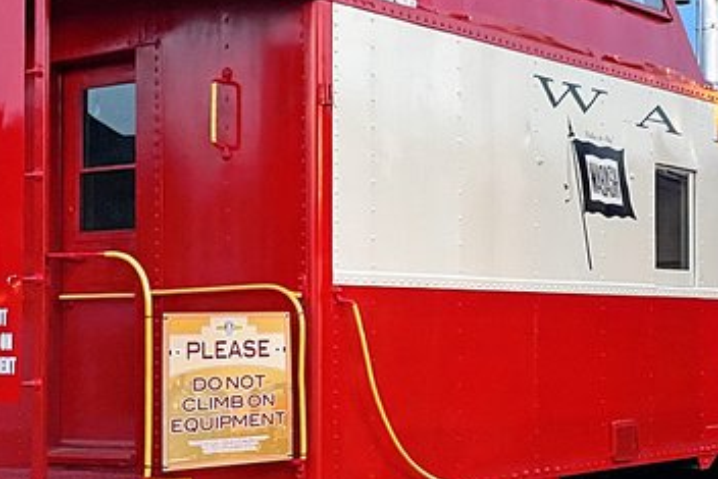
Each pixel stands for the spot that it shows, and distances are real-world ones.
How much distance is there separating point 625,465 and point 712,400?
3.02 feet

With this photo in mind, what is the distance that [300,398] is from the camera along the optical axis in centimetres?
544

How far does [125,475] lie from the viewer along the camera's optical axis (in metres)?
5.84

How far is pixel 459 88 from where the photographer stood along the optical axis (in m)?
6.19

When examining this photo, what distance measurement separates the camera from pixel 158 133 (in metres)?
6.12

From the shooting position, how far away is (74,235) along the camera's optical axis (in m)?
6.43

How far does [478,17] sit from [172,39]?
1396 mm

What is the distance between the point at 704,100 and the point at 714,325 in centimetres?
128

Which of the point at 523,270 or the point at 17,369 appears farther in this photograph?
the point at 523,270

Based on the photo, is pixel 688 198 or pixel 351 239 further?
pixel 688 198

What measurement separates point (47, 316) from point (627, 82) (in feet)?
10.5

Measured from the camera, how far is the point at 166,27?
6084mm

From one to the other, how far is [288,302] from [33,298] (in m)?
0.96

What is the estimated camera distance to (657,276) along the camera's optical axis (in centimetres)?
724

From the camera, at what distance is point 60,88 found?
6530 millimetres

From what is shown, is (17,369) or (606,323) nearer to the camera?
(17,369)

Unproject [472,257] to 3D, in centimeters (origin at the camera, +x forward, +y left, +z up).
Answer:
(621, -51, -8)

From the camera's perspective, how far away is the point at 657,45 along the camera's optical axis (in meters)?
7.84

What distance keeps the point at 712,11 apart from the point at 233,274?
608 cm

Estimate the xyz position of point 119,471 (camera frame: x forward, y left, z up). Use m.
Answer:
(5.98, 1.01, -0.98)

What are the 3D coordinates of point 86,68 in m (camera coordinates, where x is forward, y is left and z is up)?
(6.44, 1.22, 0.78)
